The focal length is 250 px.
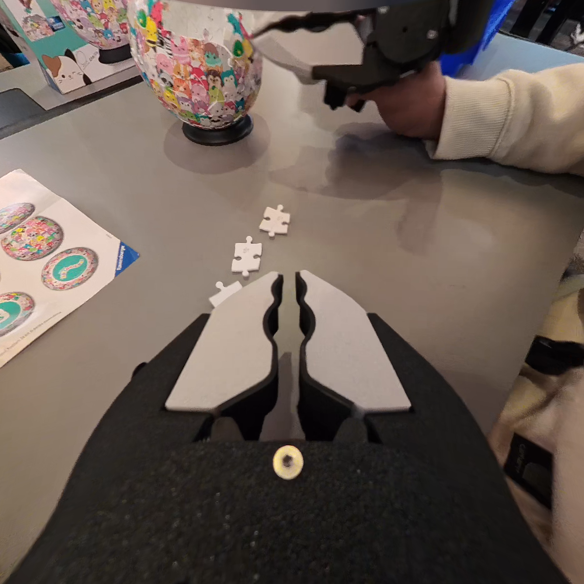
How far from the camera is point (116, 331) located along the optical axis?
7.54 inches

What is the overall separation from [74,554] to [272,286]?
0.293 feet

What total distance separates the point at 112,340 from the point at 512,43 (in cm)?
77.4

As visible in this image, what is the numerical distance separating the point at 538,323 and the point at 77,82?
24.68 inches

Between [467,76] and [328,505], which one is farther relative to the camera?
[467,76]

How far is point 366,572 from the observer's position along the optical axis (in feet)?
0.121

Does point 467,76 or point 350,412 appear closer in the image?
point 350,412

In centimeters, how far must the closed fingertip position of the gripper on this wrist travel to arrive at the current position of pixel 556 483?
20.6

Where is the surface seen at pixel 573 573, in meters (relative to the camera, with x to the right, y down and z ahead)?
(0.149, 0.149, 0.130)

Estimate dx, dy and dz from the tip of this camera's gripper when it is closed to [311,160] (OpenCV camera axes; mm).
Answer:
(24, -145, 146)

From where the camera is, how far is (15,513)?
0.462 feet

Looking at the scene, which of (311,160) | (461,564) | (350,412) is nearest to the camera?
(461,564)

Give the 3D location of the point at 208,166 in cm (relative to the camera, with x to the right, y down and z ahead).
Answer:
(-9.7, -14.6, 28.4)

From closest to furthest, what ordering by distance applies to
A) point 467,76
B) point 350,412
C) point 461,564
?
point 461,564
point 350,412
point 467,76

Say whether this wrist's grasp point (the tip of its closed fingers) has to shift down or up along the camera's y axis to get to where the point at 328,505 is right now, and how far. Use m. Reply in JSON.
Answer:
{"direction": "down", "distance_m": 0.047}

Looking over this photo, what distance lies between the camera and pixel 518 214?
253 millimetres

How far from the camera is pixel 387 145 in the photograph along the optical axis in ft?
0.999

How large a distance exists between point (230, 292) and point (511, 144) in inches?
12.86

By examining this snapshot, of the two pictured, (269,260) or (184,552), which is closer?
(184,552)

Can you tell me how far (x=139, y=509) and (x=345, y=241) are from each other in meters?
0.225

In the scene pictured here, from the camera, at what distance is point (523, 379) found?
0.184 metres

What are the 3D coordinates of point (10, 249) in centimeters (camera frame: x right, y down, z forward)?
(-25.2, -3.8, 21.9)

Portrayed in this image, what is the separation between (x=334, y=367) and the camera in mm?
73

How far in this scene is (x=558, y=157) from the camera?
0.833ft

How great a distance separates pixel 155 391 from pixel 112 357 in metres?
0.153

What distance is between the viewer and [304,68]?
0.668 feet

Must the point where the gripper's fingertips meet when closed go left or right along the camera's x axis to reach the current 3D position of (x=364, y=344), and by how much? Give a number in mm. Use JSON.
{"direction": "right", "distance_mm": 25}
